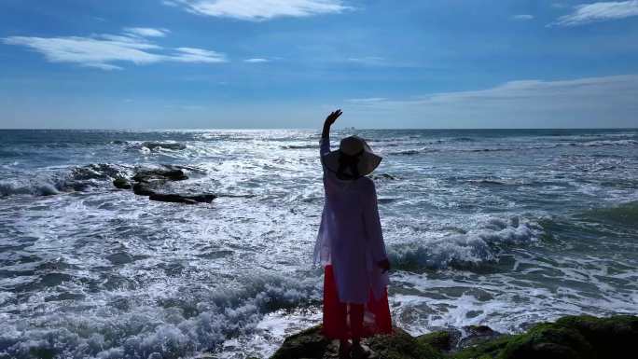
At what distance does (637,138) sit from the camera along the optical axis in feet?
207

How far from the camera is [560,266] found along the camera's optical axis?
8.06 meters

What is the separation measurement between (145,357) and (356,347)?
8.14 ft

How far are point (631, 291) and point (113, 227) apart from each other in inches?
410

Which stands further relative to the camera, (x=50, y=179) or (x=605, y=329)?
(x=50, y=179)

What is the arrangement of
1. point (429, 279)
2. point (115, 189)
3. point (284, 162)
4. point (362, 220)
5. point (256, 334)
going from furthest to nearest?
point (284, 162) > point (115, 189) > point (429, 279) > point (256, 334) > point (362, 220)

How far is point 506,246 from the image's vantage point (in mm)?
9359

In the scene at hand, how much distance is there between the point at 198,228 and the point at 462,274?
6.18 m

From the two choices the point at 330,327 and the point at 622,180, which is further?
the point at 622,180

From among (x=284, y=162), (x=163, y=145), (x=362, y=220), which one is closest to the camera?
(x=362, y=220)

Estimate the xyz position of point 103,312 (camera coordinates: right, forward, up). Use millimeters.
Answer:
(-2749, 5703, -1698)

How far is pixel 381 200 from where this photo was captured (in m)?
15.0

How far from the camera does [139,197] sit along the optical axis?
15547 millimetres

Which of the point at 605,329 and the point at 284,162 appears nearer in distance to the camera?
the point at 605,329

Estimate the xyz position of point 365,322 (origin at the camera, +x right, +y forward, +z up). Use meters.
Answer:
(0.41, 4.00, -1.27)

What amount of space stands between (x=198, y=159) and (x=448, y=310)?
28828 mm

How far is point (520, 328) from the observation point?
5.51 m

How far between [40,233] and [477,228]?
32.6 ft

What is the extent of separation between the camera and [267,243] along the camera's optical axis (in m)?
9.34

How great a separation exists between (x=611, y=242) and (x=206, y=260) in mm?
8385

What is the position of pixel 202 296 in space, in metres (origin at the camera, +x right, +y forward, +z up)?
(-1.62, 6.24, -1.62)

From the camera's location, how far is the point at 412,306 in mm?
6250

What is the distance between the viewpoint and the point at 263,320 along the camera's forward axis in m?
5.86
